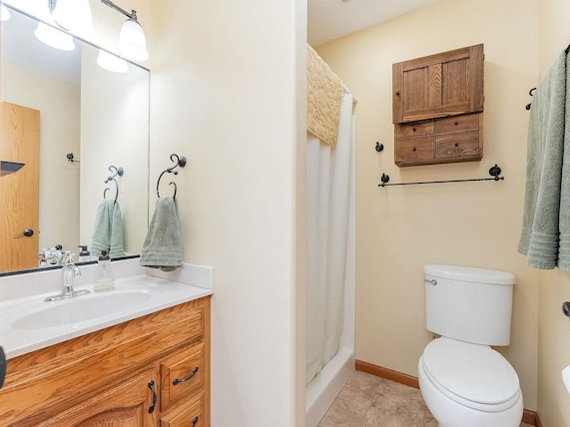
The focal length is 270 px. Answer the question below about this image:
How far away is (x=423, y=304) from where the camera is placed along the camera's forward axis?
67.3 inches

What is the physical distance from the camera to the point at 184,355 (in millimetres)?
1124

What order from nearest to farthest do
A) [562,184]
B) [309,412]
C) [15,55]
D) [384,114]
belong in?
[562,184] → [15,55] → [309,412] → [384,114]

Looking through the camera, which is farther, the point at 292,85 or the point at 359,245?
the point at 359,245

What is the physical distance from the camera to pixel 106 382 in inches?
34.8

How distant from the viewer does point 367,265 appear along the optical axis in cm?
194

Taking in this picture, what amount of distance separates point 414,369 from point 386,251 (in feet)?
2.58

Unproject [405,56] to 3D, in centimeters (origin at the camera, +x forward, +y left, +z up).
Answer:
(178, -81, 105)

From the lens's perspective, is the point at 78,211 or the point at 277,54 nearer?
the point at 277,54

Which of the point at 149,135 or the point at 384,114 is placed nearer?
the point at 149,135

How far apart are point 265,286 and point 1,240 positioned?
1.04 m

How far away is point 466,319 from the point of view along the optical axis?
4.71 feet

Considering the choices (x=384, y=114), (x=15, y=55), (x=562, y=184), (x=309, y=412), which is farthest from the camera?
(x=384, y=114)

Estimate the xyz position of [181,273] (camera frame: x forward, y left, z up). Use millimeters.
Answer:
(1366, 509, -298)

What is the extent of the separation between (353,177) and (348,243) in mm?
498

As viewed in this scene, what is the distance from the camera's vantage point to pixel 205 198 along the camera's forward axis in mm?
1287

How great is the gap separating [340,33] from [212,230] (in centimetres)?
177

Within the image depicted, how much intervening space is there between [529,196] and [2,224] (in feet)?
7.25

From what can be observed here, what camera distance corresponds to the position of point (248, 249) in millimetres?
1146

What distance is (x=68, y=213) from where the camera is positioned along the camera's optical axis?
133 centimetres

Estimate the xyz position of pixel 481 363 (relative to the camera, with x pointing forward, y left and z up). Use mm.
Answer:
(1224, -920, -702)

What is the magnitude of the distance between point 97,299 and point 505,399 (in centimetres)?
167

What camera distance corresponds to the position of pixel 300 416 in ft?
3.58
